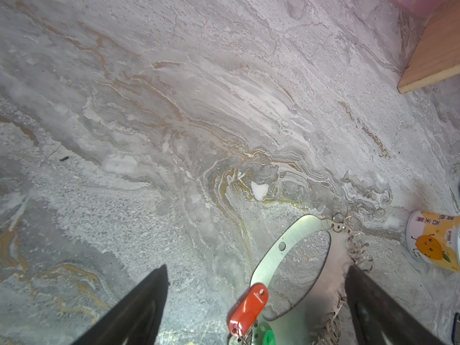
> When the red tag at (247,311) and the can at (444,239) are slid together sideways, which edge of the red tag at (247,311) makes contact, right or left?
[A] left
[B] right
B
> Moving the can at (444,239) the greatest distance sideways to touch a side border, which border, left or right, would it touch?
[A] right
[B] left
B
